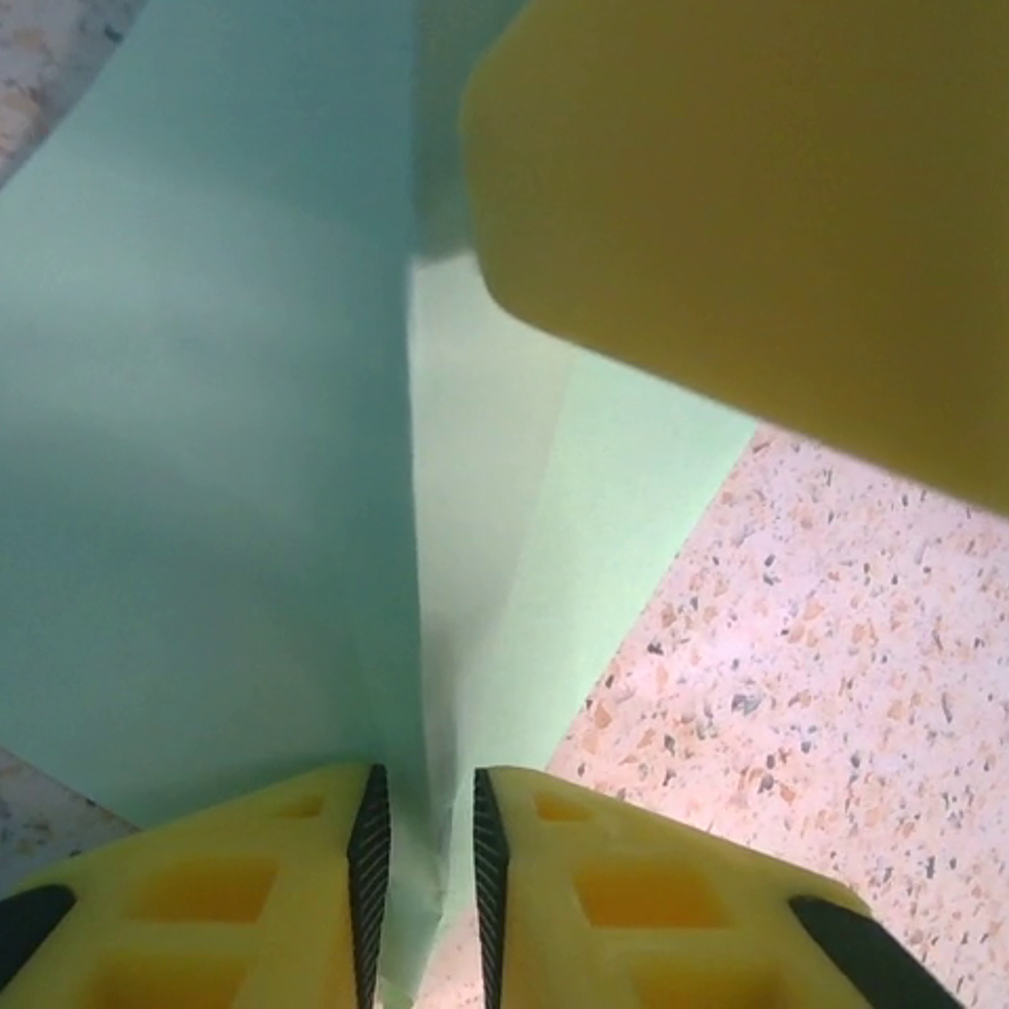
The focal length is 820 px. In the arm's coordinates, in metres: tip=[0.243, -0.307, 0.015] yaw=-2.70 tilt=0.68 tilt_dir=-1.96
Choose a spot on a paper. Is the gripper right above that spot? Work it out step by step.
Paper: at (93, 492)
Where the gripper would land: (409, 790)
Error right in the picture ≈ -0.034 m
Error up in the picture ≈ 0.036 m
Picture right, in the arm's axes = (cos(yaw), sin(yaw)) = (cos(-2.70), sin(-2.70)) = (-0.904, -0.427)
Picture up, in the arm's axes = (-sin(yaw), cos(yaw)) = (0.427, -0.904)
Move = error right · picture right + error up · picture up = -0.034 · (-0.904, -0.427) + 0.036 · (0.427, -0.904) = (0.046, -0.018) m
New position = tip + move = (0.243, -0.307) + (0.046, -0.018) = (0.289, -0.325) m
Distance to move = √(0.046² + (-0.018)²) = 0.049 m
Lined up (within 0.02 m)? 0.049 ≥ 0.02, so no
